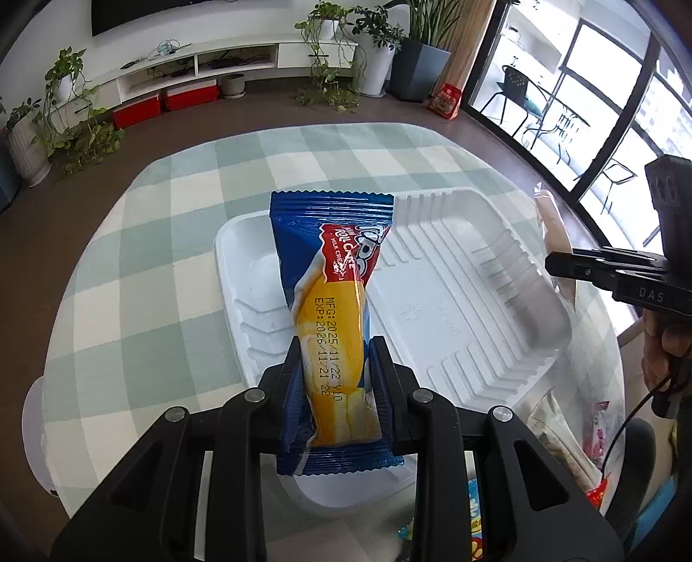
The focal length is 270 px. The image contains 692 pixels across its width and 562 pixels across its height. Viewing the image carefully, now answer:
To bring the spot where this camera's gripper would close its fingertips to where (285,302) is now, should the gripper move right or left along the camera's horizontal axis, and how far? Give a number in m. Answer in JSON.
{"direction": "left", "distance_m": 0.036}

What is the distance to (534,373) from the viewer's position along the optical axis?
0.528 ft

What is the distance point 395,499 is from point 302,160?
32.2 centimetres

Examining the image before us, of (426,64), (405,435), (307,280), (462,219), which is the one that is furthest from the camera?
(426,64)

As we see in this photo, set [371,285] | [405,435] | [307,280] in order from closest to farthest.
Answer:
1. [405,435]
2. [307,280]
3. [371,285]

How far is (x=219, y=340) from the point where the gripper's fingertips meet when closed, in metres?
0.090

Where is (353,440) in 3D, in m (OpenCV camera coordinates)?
(0.007, 0.065, 0.092)

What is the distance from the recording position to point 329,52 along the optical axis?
1.264 m

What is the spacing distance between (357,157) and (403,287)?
17.5 cm

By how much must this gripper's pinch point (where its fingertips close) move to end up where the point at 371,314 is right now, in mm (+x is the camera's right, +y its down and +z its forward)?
(25, -7, 65)

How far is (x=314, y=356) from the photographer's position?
0.096 meters

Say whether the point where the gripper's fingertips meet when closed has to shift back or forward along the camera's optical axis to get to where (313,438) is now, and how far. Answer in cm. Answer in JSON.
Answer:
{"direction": "back", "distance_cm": 3.7}

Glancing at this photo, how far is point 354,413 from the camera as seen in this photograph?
9.3 centimetres

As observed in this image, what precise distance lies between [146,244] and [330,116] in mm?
1485

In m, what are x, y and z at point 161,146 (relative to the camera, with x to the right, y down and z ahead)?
(-0.884, -0.656, 1.008)

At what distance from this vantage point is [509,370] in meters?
0.185

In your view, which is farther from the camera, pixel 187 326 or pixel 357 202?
pixel 187 326

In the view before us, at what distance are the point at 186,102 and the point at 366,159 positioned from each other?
1.663 meters

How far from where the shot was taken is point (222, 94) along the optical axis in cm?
135.2

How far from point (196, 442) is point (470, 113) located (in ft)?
9.619

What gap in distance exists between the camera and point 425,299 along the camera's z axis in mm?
212

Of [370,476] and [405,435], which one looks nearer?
[405,435]

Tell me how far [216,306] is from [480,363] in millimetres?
213

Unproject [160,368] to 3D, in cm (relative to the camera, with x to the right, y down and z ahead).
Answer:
(-12.0, 6.2, 14.6)

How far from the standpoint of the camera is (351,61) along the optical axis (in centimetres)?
138.9

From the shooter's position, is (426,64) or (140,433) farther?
(426,64)

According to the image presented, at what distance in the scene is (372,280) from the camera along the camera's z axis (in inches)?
8.28
